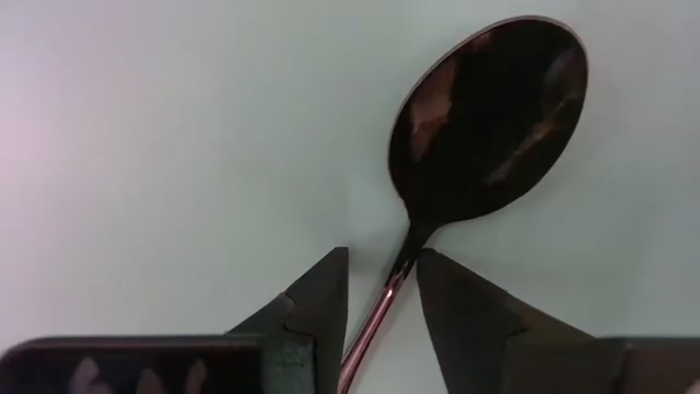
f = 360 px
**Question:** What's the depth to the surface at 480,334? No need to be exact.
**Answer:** 67 millimeters

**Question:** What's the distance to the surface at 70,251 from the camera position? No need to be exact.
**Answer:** 103 millimeters

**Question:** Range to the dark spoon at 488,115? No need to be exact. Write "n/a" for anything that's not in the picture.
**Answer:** 90 millimeters

